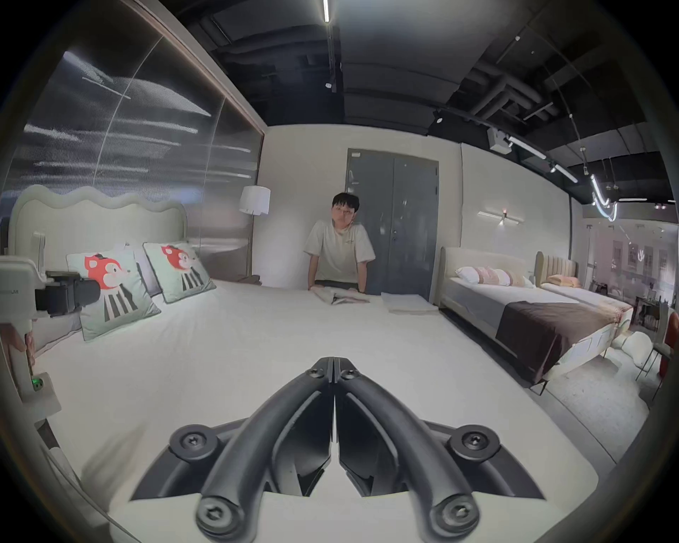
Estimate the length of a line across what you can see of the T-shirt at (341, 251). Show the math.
True size ≈ 54.6 cm
Edge pixels: (304, 248), (374, 255)
Apparent size = √((374 − 304)² + (255 − 248)²) = 70 px
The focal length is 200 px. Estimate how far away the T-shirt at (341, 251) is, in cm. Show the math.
Distance = focal length × true size / apparent size = 200 × 54.6 / 70 = 156.0 cm
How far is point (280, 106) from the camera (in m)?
2.550
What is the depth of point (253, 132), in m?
2.308
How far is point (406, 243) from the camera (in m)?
2.830
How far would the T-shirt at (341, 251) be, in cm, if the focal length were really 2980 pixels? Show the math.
Distance = focal length × true size / apparent size = 2980 × 54.6 / 70 = 2324.4 cm
